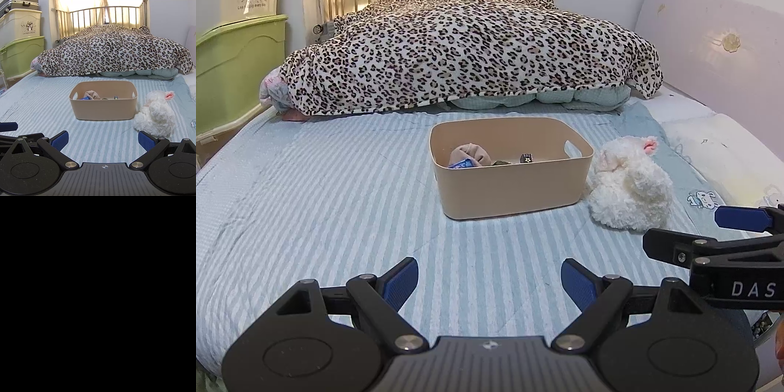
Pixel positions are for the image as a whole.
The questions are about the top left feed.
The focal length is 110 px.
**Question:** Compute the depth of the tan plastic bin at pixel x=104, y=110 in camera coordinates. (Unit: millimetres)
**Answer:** Approximately 456 millimetres.

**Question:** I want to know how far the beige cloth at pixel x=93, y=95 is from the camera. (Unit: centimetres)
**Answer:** Roughly 57.9 centimetres from the viewpoint.

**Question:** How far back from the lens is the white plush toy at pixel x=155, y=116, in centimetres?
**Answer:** Roughly 34.1 centimetres from the viewpoint.

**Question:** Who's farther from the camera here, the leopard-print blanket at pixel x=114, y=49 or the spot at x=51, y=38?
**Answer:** The spot at x=51, y=38, it's more distant.

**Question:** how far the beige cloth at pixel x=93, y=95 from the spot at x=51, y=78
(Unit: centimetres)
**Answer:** That's roughly 64.1 centimetres.

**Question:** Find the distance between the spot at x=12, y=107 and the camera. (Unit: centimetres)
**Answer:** That's 62.5 centimetres.

